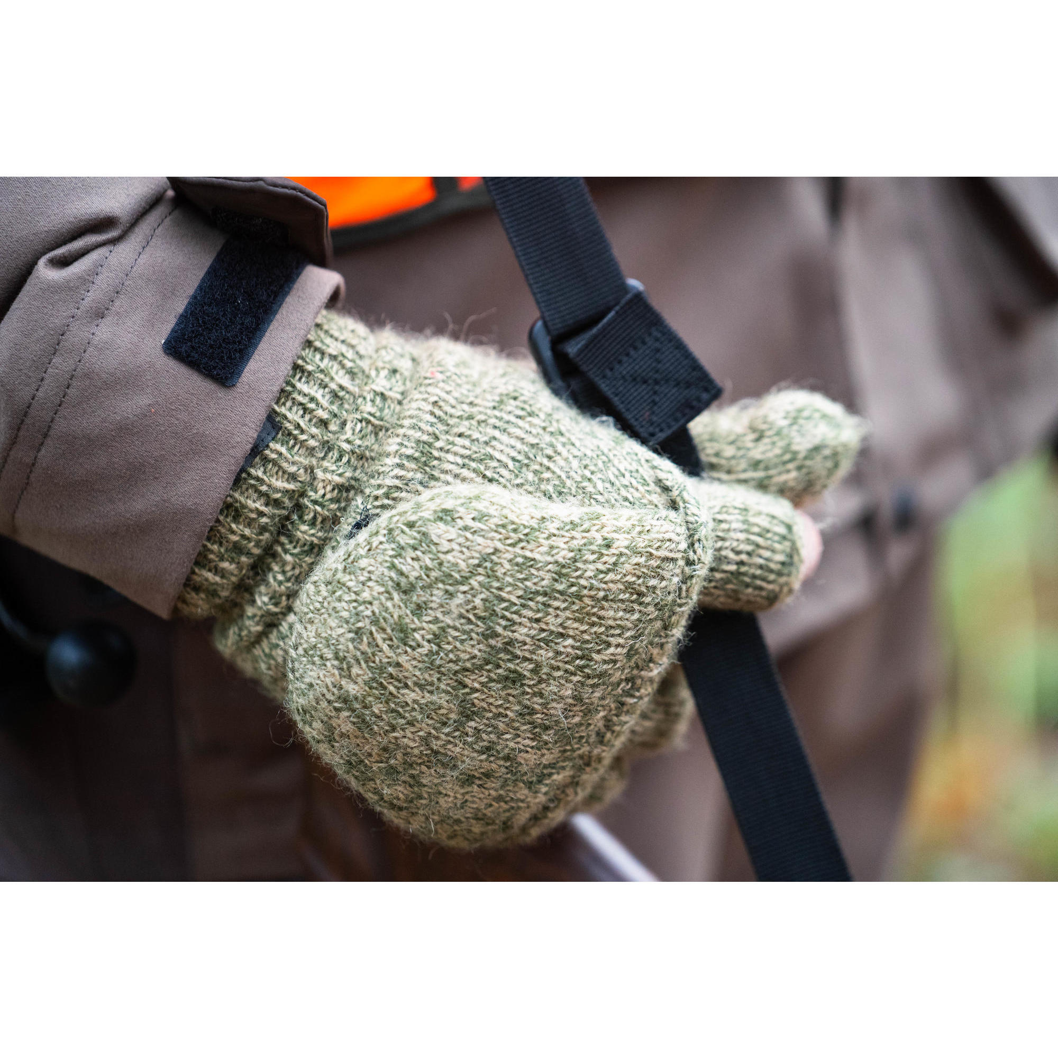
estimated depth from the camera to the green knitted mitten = 32.3 cm.
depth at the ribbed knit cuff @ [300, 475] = 34.8 cm.
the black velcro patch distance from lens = 34.6 cm.
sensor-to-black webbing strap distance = 37.4 cm.
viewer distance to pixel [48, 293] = 33.2 cm.
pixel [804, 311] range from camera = 49.4 cm.
